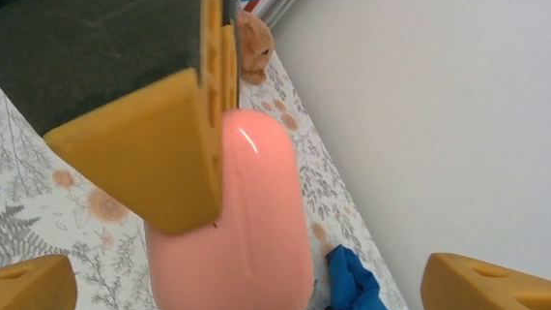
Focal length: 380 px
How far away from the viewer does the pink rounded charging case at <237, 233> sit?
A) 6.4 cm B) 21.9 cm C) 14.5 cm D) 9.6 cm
D
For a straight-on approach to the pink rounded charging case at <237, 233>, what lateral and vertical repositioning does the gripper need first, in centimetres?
left 0.3 cm, up 0.7 cm
